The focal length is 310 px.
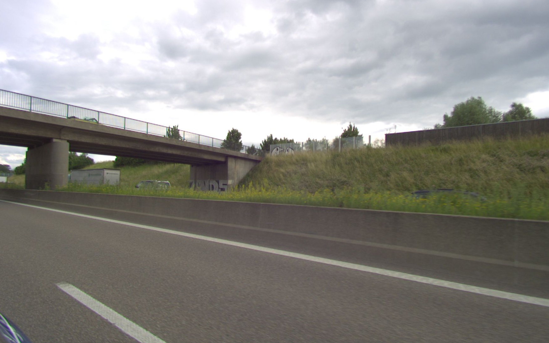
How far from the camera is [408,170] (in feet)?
104

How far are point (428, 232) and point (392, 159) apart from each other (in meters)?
30.8

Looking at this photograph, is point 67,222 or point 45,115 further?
point 45,115

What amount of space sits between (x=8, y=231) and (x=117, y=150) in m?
23.7

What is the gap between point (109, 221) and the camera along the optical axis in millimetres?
11421

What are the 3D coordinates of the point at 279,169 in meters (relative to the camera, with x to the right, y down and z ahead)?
(0.64, -0.29, 42.21)

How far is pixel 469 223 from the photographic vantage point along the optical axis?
512cm

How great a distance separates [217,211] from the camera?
882cm

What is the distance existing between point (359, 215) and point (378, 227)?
0.42 m

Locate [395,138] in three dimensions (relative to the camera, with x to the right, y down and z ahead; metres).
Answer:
(14.17, -3.74, 37.61)

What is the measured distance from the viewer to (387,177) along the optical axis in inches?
1258

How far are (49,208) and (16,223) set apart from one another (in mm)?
6971

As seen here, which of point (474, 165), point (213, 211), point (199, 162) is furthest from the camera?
point (199, 162)

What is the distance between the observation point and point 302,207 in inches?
279

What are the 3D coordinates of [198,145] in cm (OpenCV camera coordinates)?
(-892, -301, 3644)

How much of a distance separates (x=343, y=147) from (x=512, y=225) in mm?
37593

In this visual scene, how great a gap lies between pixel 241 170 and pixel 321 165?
1260 cm

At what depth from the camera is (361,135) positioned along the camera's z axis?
76.9 metres

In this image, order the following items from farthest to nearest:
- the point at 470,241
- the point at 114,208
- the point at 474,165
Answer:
the point at 474,165 → the point at 114,208 → the point at 470,241

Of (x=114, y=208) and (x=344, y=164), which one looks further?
(x=344, y=164)

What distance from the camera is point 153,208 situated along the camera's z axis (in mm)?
10981

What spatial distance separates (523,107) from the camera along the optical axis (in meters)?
38.1

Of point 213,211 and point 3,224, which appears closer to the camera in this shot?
point 213,211
